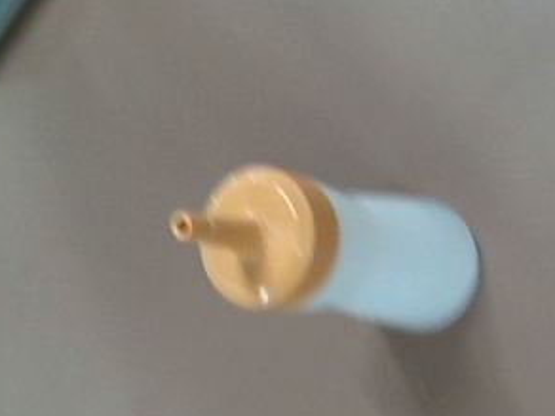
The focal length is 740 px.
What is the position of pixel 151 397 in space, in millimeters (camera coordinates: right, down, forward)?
(-88, 132, 504)

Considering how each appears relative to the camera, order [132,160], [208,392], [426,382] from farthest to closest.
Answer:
[132,160] → [208,392] → [426,382]

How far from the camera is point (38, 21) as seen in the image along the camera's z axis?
62.8 cm

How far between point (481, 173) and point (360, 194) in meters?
0.074

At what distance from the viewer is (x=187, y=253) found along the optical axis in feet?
1.654

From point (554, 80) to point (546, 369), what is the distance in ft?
0.485

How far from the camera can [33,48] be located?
62.7 cm

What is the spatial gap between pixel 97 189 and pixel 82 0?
156 mm

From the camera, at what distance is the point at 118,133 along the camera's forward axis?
55.7 centimetres

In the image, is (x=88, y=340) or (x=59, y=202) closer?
(x=88, y=340)

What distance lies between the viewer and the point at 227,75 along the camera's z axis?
505 mm

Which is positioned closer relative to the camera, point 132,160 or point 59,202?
point 132,160

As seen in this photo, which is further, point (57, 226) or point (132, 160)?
point (57, 226)

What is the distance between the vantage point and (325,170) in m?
0.451

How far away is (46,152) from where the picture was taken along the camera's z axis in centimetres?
60.1

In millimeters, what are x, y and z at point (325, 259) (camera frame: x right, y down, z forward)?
(18, 19, 271)

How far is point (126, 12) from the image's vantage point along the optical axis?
22.41 inches

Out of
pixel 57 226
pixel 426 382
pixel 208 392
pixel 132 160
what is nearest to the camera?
pixel 426 382

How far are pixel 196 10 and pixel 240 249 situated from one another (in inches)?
11.95

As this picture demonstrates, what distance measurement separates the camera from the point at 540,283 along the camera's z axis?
37.0cm

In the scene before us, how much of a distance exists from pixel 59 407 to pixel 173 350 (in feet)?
0.406

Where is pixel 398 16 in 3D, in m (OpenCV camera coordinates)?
(0.071, -0.112, 0.437)

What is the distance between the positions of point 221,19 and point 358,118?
0.135 m
